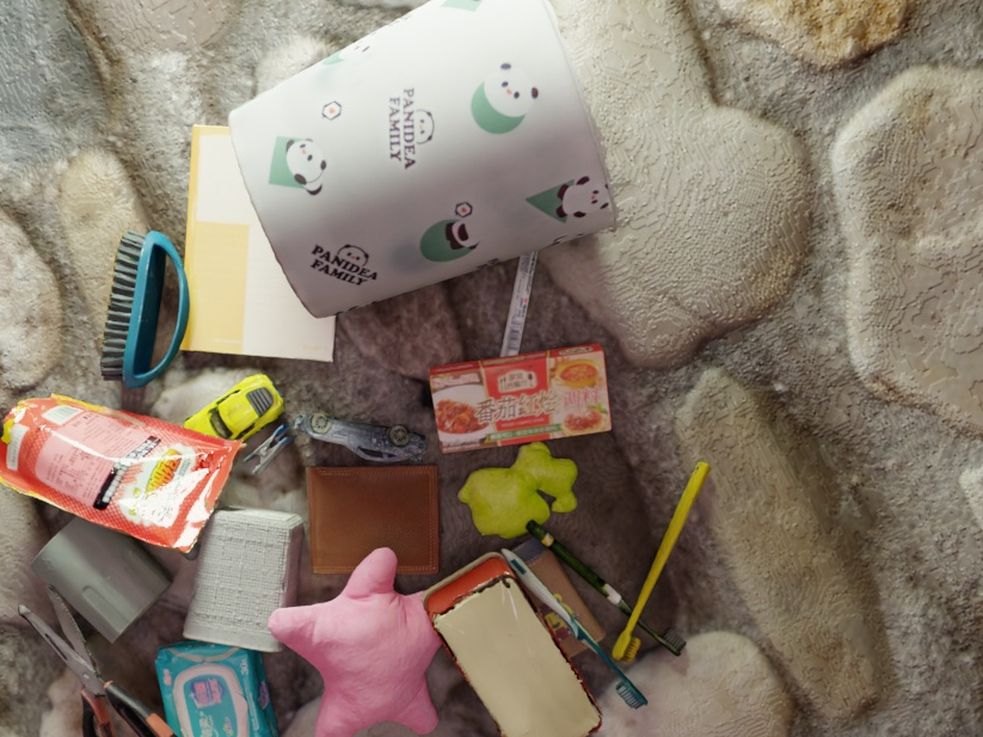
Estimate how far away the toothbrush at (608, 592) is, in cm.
97.6
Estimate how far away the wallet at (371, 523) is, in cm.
99.9
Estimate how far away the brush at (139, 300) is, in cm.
99.3
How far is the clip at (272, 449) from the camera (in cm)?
100.7
